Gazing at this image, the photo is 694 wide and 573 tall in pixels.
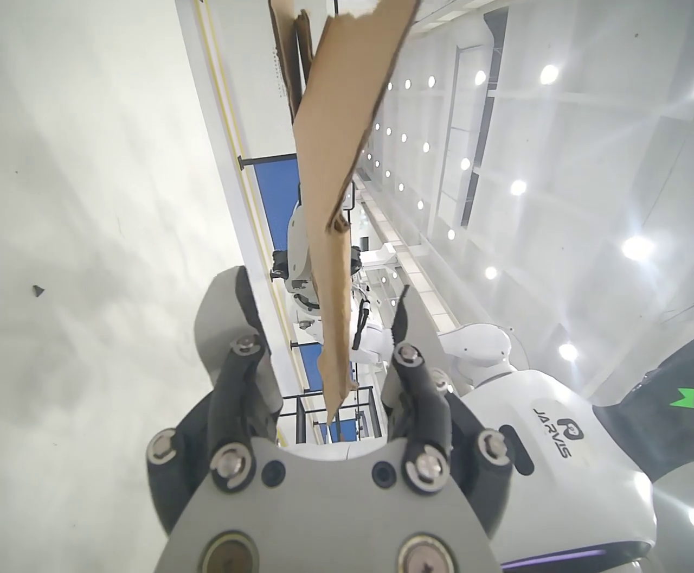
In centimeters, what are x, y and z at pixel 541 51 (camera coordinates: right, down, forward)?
(302.0, -343.8, 332.7)

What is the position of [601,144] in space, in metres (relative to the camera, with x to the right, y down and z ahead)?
(3.428, -1.868, 2.987)

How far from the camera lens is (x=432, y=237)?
252.06 inches

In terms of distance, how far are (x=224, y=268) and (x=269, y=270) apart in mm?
3217

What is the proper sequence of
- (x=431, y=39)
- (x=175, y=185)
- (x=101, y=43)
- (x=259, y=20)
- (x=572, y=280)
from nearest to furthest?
(x=101, y=43), (x=175, y=185), (x=259, y=20), (x=572, y=280), (x=431, y=39)

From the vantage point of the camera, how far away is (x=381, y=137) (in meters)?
7.545

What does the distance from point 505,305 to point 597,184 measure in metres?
2.344

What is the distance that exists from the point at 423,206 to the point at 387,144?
91.84 inches

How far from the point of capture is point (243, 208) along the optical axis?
2.820 meters

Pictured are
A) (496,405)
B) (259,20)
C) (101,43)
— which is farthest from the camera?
(259,20)

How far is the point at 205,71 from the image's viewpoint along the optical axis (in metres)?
2.068

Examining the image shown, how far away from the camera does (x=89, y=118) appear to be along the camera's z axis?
0.691 feet

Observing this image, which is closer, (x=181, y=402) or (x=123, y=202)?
(x=123, y=202)

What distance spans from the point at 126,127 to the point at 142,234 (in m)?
0.115

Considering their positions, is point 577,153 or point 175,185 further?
point 577,153

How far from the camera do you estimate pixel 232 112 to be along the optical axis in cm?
254.0

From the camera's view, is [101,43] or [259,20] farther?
[259,20]

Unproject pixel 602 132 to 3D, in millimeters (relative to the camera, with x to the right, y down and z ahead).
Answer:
(3414, -2004, 2941)

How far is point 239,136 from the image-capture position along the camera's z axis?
2684 mm

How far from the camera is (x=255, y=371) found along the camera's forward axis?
84mm

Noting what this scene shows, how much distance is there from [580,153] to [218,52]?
14.833ft

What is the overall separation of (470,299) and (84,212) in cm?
595.0

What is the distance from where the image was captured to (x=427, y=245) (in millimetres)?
6581
